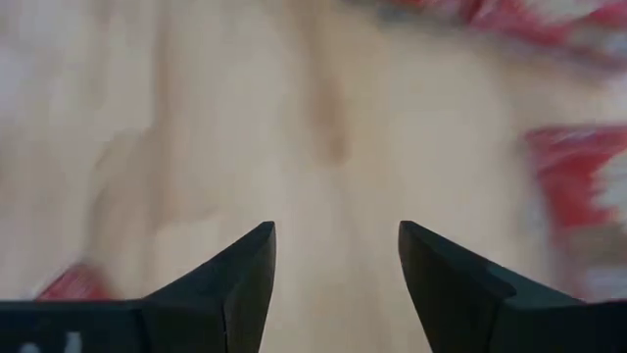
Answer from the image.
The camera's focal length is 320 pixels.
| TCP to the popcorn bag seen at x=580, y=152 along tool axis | 7.9 centimetres |
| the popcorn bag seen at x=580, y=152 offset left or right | Right 14.5 centimetres |
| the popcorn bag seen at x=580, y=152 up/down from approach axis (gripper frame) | Up 0.7 centimetres |
